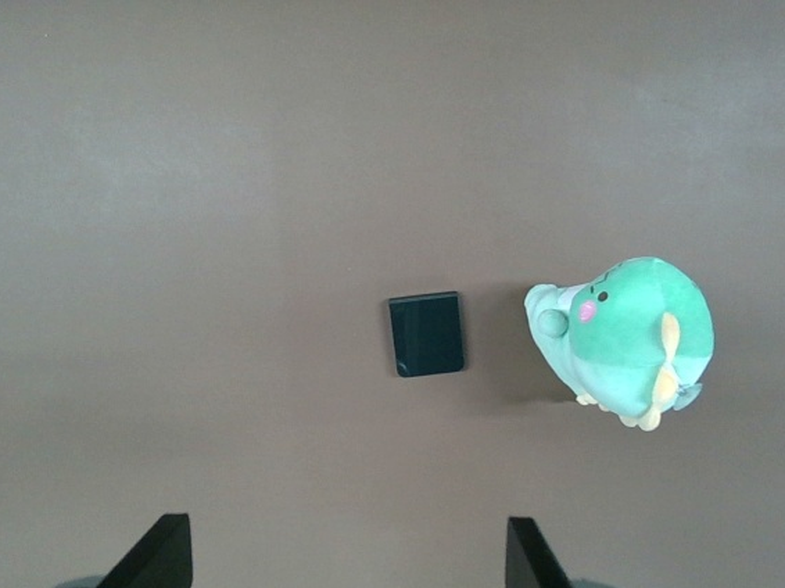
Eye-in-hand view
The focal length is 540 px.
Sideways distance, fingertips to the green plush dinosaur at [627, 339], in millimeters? 185 millimeters right.
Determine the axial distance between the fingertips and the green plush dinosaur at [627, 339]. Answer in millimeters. 226 millimeters or so.
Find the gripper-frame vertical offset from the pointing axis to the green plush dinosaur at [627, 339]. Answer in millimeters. It's 31 millimeters up.
